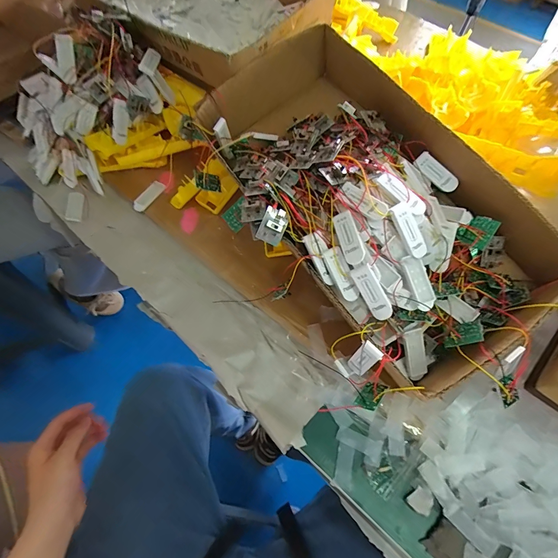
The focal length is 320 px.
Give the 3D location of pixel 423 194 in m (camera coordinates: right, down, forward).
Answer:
(0.164, -0.096, 0.364)

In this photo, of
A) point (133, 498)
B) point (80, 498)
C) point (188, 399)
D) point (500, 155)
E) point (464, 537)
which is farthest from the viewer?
point (188, 399)

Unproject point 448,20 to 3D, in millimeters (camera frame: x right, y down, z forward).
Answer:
(802, -1221, 1520)

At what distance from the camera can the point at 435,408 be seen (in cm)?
35.2

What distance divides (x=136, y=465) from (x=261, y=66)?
2.077ft

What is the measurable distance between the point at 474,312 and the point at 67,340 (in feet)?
4.352

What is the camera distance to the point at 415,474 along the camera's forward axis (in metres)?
0.338

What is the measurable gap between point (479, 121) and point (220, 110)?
398mm

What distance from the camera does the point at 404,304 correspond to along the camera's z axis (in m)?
0.331

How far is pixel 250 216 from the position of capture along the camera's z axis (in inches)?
13.28

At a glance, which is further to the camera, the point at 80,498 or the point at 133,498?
the point at 133,498

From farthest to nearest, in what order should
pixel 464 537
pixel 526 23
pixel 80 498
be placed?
1. pixel 526 23
2. pixel 80 498
3. pixel 464 537

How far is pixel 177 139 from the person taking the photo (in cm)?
49.6

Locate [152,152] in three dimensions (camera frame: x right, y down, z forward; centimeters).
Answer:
(-19.4, -19.5, 49.3)

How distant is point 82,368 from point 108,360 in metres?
0.092

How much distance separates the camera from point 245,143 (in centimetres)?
40.8

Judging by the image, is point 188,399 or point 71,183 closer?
point 71,183

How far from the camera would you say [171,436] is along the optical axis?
0.567 m

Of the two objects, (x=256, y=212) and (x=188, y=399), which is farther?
(x=188, y=399)

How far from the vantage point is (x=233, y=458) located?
0.953 metres

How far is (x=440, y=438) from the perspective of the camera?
0.344 meters

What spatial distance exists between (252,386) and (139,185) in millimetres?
360

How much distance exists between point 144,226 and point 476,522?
0.539 metres
